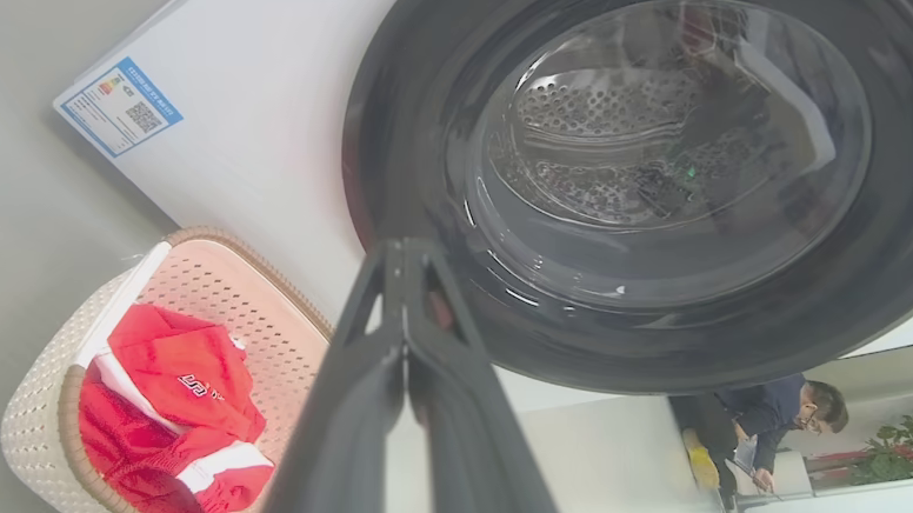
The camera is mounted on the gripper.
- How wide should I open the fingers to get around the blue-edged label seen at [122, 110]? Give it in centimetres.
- about 6.4 cm
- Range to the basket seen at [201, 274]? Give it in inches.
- about 21.3 in
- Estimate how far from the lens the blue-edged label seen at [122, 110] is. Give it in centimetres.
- about 51.8 cm
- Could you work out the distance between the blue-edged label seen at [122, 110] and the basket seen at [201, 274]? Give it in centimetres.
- about 16.7 cm
